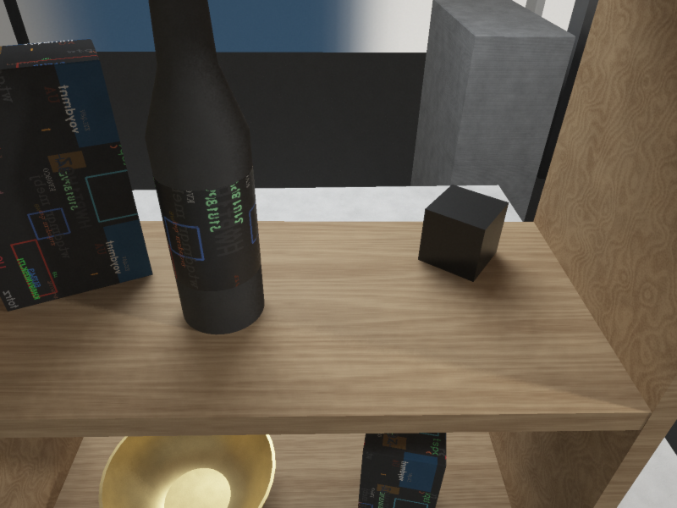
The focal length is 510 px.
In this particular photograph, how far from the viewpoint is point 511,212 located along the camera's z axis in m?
1.063

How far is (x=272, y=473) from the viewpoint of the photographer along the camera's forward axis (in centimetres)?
50.5

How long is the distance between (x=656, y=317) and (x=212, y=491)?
1.505ft

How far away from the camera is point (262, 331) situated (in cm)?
36.2

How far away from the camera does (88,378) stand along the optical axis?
1.066 feet

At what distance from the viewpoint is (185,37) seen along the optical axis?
256 millimetres

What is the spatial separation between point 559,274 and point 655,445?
0.142 m

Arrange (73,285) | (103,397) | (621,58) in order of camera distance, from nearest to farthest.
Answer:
1. (103,397)
2. (621,58)
3. (73,285)

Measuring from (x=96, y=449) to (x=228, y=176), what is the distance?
45.4 cm

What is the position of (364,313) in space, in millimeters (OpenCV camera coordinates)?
(19, 44, 379)

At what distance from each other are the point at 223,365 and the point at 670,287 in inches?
10.90

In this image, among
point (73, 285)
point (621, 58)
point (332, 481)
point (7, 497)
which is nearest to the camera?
point (621, 58)

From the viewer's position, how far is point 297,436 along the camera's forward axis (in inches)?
23.89

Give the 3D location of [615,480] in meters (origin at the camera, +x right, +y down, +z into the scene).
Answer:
(0.195, 0.159, 0.358)

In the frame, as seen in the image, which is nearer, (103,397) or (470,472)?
(103,397)

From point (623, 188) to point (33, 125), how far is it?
382mm

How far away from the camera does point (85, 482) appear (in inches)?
21.88

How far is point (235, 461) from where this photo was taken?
56.7 centimetres

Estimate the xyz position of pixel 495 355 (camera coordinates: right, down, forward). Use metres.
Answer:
(0.107, 0.069, 0.348)

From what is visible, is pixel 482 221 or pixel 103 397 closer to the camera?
pixel 103 397

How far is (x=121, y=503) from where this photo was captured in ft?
1.662
